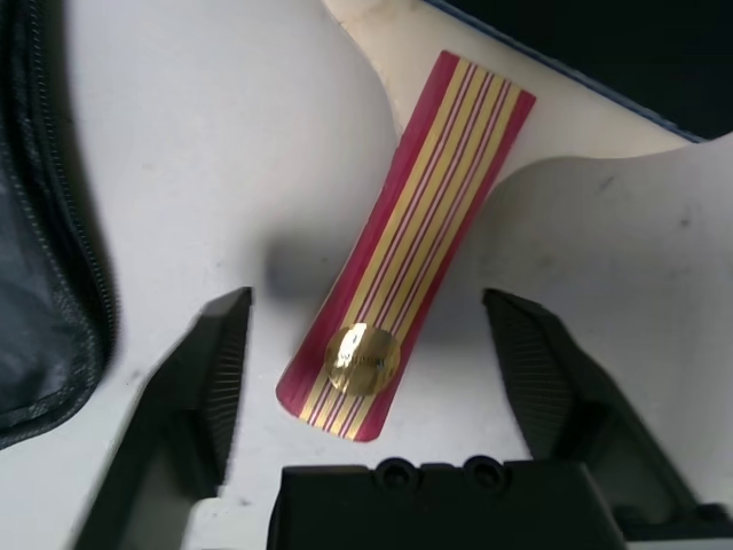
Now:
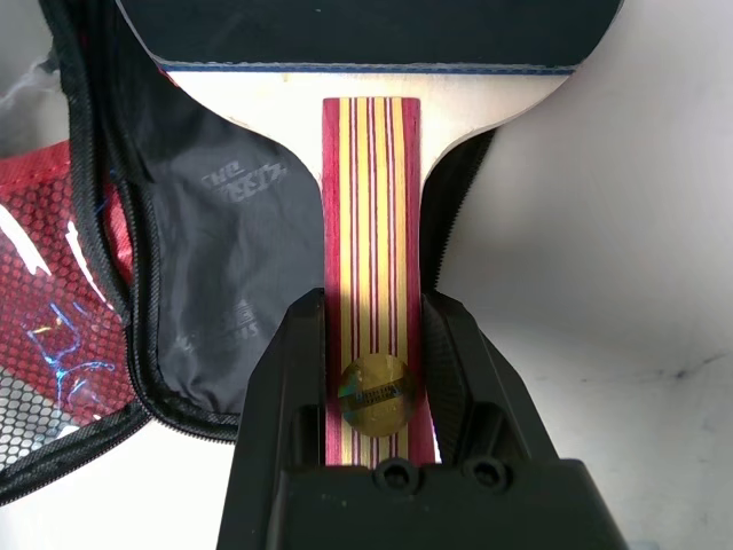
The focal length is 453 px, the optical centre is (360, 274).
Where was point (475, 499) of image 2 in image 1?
on the gripper
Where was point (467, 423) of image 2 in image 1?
on the gripper
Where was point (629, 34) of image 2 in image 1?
out of view
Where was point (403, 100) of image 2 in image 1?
moved
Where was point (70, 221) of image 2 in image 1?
out of view
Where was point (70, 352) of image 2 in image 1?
out of view
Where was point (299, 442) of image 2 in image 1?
on the gripper
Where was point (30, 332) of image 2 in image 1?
out of view
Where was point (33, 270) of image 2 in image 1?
out of view
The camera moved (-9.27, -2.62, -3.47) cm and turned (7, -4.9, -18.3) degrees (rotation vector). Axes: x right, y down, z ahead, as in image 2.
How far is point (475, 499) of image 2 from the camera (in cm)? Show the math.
Same point in image 1: it moves with the camera, so can't triangulate
Estimated depth ≈ 6.1 cm
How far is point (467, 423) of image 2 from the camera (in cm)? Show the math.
Same point in image 1: it moves with the camera, so can't triangulate
Estimated depth ≈ 8.7 cm
